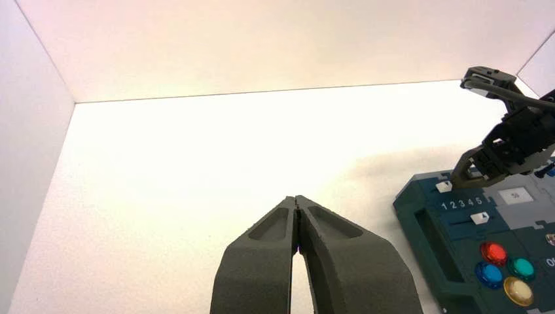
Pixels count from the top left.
- Using depth, how far is point 506,291 from point 491,216 in centimetres? Format: JSON
- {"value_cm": 10.3}
- If I'm looking through this camera, how far away is point 527,19 in centimetres? Format: JSON
- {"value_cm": 62.0}
- Find the distance between point 209,99 and point 76,46. Measure in centimetres. Format: JSON
- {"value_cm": 25.2}
- Taking depth into account, what's the distance between point 451,59 and point 527,19 in centimetres? Format: JSON
- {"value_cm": 16.1}
- Compute the depth of point 506,291 in camera coordinates. Measure in centimetres. Format: JSON
- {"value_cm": 33.9}
- Where along the depth axis is point 76,46, counting from the camera in centimetres? Format: JSON
- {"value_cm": 49.3}
- Can you tell how far point 162,26 is from the camera in centimetres? Format: JSON
- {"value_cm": 49.2}
- Give me the range from the camera to point 491,216. Measure in centimetres. Format: JSON
- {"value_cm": 40.0}
